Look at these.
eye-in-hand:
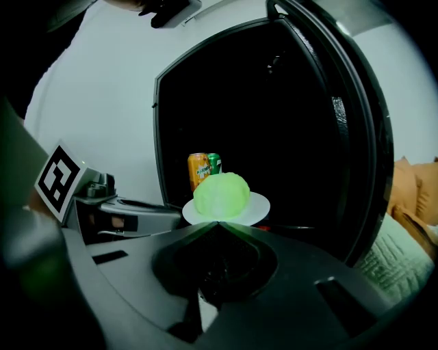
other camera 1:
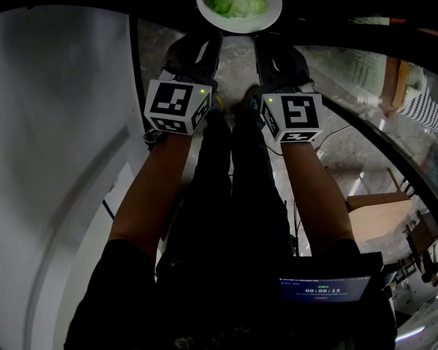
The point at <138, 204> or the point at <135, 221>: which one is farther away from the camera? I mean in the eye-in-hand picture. the point at <138, 204>
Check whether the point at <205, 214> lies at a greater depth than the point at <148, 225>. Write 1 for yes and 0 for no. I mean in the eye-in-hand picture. 1
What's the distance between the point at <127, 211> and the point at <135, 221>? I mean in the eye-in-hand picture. 18 mm
